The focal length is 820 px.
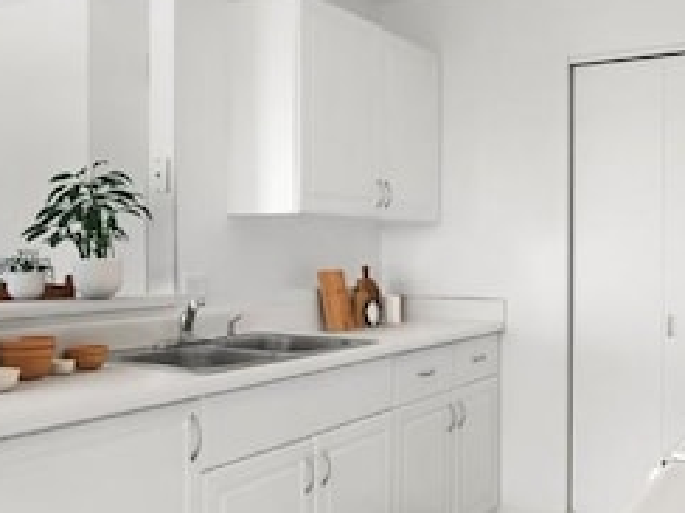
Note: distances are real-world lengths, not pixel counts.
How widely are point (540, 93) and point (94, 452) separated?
2485mm

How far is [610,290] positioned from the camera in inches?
132

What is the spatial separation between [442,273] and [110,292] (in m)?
1.66

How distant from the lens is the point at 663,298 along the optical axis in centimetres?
322

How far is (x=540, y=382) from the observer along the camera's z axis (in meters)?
3.48

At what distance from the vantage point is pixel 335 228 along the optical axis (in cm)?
359

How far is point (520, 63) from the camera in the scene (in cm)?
353

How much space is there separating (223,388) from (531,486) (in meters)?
1.96

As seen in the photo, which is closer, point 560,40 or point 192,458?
point 192,458

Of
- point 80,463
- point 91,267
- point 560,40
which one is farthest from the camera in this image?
point 560,40

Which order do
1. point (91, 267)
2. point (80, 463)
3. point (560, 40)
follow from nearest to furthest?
1. point (80, 463)
2. point (91, 267)
3. point (560, 40)

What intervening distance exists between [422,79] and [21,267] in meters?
1.91

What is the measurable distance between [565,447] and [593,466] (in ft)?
0.46

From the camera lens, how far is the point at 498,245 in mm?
3590

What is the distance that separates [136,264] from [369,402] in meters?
1.78

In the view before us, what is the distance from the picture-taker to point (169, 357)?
2571mm

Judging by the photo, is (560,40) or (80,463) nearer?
(80,463)

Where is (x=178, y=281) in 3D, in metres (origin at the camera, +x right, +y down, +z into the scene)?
(-0.54, 0.09, 2.83)

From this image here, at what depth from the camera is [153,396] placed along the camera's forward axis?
1.82m

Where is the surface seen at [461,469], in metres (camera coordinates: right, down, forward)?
(0.49, 0.86, 3.25)

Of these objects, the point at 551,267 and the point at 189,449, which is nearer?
the point at 189,449

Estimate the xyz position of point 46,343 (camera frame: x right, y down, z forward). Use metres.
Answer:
(-0.71, 0.21, 2.06)

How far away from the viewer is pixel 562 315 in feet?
11.2
